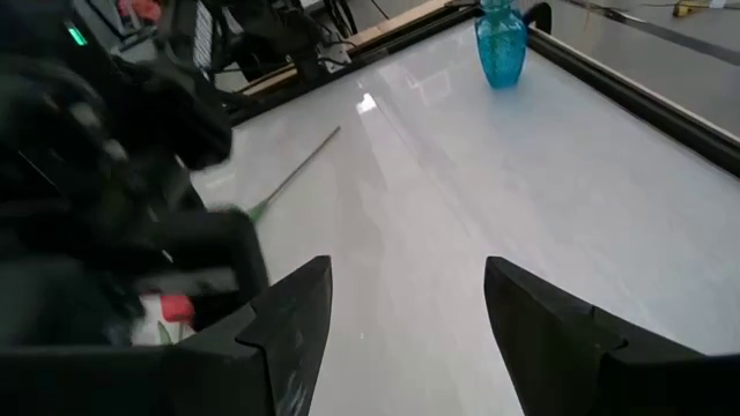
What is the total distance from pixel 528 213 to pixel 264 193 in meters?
0.39

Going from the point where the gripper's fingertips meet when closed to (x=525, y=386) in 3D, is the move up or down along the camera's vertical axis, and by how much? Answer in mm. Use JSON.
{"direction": "down", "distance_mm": 20}

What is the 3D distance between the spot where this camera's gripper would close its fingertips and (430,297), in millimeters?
298

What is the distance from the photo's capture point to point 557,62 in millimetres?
587

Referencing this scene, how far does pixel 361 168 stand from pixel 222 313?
41.3 centimetres

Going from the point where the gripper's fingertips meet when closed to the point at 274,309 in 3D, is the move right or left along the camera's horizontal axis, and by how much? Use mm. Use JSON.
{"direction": "left", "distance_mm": 30}

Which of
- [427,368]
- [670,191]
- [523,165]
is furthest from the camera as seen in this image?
[523,165]

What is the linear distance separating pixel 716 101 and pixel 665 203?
1674 mm

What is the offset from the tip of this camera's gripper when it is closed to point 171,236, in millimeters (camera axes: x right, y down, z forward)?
(-92, -8, 41)

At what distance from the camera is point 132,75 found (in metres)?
0.22

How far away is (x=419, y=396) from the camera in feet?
1.09

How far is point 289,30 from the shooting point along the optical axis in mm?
680

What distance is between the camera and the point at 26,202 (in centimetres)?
14.8

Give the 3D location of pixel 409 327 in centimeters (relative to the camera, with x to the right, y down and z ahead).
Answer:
(3.5, 11.7, 37.9)

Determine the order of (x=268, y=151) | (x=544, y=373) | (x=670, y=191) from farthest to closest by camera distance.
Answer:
(x=268, y=151) > (x=670, y=191) > (x=544, y=373)

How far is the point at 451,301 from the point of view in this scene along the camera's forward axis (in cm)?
38.4

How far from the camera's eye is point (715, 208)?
1.187ft

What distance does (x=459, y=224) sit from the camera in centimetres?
44.3

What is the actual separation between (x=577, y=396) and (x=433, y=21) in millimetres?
855

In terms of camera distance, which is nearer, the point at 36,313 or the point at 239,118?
the point at 36,313

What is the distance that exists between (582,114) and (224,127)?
453 mm

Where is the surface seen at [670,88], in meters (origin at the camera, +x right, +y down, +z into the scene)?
(1.320, -0.550, 1.665)

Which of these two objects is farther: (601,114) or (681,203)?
(601,114)

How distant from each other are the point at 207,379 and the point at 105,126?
0.507ft

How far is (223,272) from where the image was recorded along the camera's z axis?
157mm

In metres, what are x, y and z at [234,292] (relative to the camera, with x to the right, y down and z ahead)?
(-0.062, 0.036, 0.166)

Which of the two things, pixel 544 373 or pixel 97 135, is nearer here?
pixel 544 373
